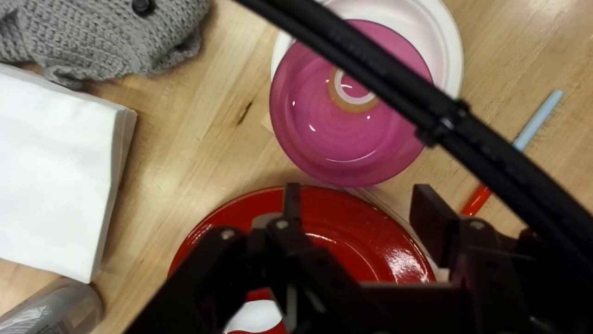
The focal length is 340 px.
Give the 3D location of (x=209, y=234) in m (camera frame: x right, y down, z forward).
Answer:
(-0.030, 0.023, 0.115)

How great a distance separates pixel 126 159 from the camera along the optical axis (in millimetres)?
333

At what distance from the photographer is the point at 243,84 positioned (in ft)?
1.04

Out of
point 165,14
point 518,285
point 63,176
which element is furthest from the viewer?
point 63,176

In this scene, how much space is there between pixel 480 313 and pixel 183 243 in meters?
0.28

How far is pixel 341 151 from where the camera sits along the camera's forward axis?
0.29 metres

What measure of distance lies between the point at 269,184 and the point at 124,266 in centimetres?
17.6

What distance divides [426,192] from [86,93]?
0.32 metres

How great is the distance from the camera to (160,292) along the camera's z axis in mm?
88

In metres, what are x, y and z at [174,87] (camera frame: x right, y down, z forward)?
(-0.115, -0.075, 0.320)

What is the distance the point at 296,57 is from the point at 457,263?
0.21 meters

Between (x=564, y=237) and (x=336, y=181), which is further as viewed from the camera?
(x=336, y=181)

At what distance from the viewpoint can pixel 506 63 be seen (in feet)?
0.97

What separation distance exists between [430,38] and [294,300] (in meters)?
0.26

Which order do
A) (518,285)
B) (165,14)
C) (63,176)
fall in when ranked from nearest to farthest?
1. (518,285)
2. (165,14)
3. (63,176)

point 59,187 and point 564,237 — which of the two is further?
point 59,187

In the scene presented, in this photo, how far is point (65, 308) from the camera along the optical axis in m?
0.31

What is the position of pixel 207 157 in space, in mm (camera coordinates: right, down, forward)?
(-86, -10, 329)

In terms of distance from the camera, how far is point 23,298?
14.24 inches

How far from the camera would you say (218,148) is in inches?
12.87

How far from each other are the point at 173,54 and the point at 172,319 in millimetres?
266

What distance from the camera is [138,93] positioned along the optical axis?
32.3 centimetres

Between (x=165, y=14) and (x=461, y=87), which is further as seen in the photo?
(x=461, y=87)
